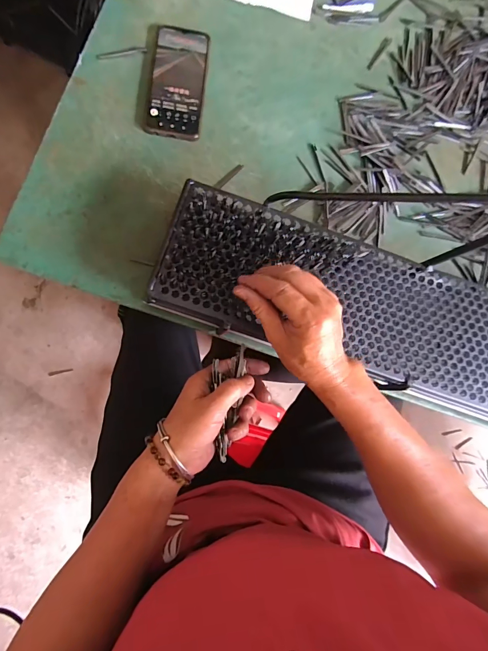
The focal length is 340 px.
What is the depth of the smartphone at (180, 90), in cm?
46.9
